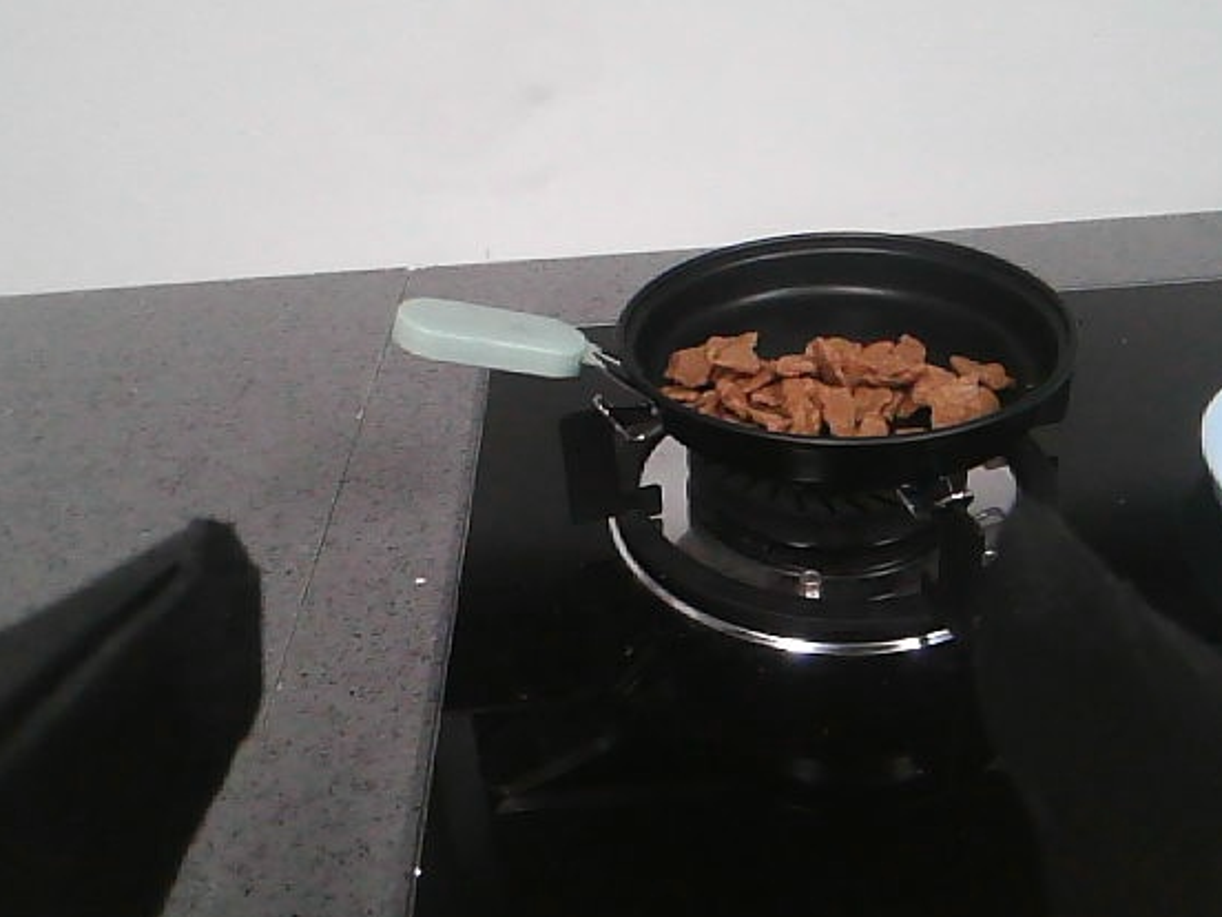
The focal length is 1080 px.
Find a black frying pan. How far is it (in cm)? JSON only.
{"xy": [864, 286], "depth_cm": 47.0}
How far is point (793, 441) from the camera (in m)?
0.335
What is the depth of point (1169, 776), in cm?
7.7
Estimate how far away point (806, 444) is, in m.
0.334
